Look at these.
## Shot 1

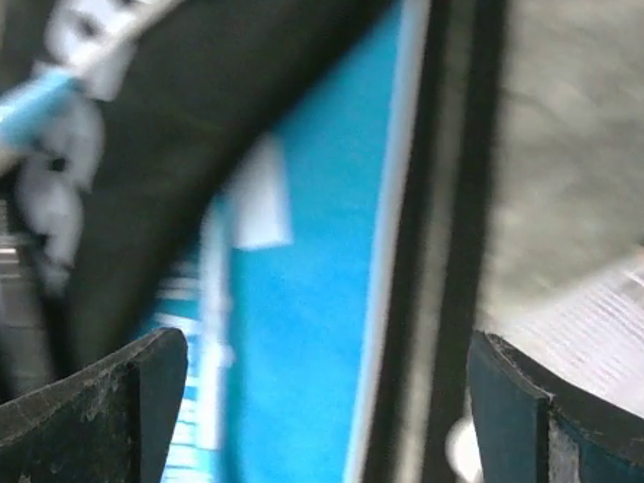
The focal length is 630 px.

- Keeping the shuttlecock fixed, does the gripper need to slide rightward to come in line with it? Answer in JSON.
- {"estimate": true}
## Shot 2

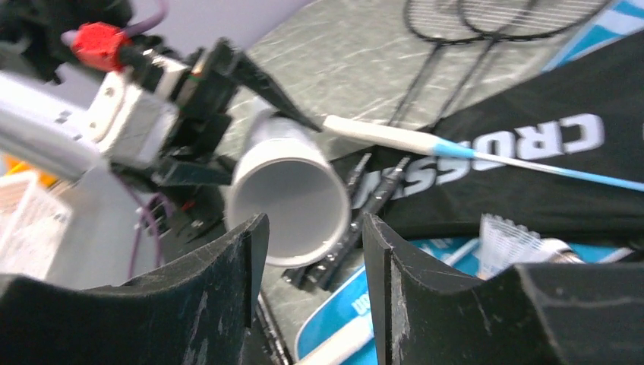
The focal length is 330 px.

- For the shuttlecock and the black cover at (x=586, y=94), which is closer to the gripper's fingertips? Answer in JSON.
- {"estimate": "shuttlecock"}
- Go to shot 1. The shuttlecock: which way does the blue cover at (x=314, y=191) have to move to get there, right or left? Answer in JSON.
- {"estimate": "right"}
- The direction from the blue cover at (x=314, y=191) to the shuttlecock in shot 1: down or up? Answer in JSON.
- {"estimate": "down"}
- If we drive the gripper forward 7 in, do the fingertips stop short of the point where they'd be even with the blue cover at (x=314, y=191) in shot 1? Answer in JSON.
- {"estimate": false}
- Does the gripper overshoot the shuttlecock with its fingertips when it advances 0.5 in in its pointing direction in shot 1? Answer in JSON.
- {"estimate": false}
